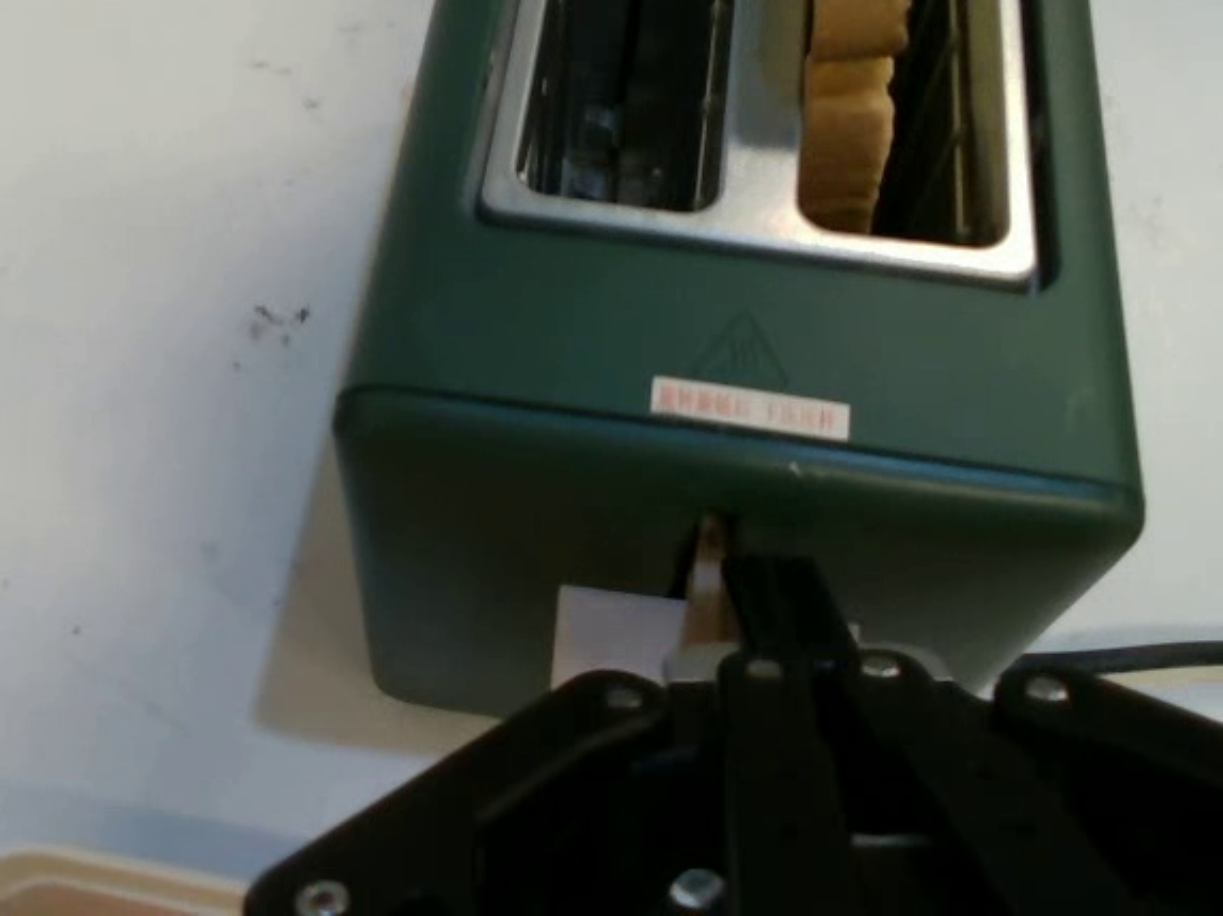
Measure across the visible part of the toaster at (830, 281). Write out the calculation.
True size ≈ 12.2 cm
Opposite edges: (364, 309), (1114, 265)
Size in pixels = √((1114 − 364)² + (309 − 265)²) = 751 px
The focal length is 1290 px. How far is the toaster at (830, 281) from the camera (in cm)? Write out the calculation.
Depth = focal length × true size / size in pixels = 1290 × 12.2 / 751 = 21.0 cm
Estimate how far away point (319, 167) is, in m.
0.42
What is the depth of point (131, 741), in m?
0.32
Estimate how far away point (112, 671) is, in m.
0.33
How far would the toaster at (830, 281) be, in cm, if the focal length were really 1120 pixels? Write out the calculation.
Depth = focal length × true size / size in pixels = 1120 × 12.2 / 751 = 18.2 cm
